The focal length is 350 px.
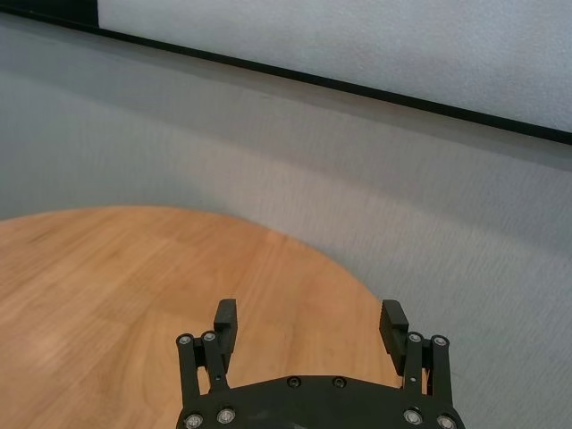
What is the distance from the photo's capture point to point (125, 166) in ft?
2.291

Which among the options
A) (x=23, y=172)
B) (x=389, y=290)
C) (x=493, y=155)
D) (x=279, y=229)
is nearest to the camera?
(x=493, y=155)

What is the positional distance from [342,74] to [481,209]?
0.241 metres

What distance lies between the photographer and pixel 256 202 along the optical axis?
1.925 feet

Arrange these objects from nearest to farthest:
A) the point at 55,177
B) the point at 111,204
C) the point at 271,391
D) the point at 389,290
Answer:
the point at 271,391, the point at 389,290, the point at 111,204, the point at 55,177

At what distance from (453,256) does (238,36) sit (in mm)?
420

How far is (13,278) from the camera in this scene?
385mm

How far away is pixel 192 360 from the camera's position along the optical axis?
0.432ft

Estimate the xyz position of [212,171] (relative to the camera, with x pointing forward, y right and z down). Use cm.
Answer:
(60.6, -12.6, -7.8)

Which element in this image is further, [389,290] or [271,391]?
[389,290]

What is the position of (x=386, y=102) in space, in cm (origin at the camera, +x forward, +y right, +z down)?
(44.4, 12.7, -14.4)

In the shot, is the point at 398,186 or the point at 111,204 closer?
the point at 398,186

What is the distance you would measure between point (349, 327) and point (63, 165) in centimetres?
72.7

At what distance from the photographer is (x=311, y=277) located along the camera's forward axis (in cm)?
48.3

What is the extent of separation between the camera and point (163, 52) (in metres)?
0.566

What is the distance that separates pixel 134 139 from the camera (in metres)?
0.663

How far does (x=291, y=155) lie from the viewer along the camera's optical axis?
20.83 inches

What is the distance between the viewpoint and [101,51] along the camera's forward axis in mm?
622

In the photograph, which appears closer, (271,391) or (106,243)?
(271,391)

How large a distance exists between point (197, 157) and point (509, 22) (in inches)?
18.37

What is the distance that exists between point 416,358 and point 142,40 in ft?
1.935

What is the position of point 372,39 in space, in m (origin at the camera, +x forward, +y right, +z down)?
(0.409, 0.101, -0.207)

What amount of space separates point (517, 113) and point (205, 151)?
44.5 centimetres
